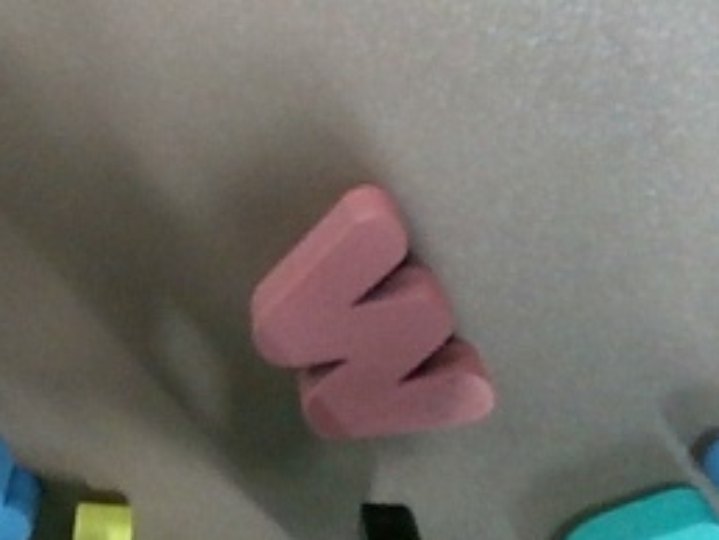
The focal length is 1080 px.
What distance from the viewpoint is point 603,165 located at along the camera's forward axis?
142 mm

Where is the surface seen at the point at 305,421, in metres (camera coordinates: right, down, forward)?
(-0.008, 0.021, 0.156)

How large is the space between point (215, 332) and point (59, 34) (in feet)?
0.151

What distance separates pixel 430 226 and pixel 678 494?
62 millimetres

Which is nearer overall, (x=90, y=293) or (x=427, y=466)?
(x=90, y=293)

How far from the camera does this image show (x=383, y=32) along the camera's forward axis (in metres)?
0.128

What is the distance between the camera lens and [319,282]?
0.136 meters

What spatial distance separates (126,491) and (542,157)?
7.6 cm

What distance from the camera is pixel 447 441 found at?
0.530 feet

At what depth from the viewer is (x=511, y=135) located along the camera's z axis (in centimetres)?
13.8

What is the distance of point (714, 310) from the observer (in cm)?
15.6

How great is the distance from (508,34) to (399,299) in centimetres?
3.5

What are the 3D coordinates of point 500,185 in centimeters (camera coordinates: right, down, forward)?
(1.8, -1.1, 14.1)

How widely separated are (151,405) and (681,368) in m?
0.075

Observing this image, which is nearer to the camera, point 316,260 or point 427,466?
point 316,260

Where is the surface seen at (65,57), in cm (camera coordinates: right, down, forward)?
(-3.5, -2.5, 12.4)

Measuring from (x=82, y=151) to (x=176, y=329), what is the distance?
0.029 metres

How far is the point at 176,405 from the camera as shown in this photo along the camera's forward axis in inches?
5.97

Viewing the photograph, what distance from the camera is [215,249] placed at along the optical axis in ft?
0.459

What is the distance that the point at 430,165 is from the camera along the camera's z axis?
5.44 inches
